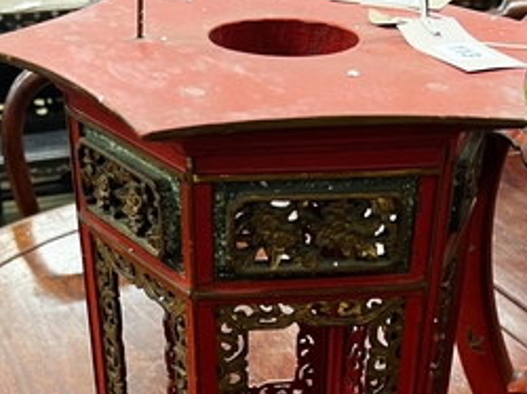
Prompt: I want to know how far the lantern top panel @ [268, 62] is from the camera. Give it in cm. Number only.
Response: 81.7

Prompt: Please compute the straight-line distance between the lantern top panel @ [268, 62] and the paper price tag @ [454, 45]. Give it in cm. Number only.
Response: 11.6

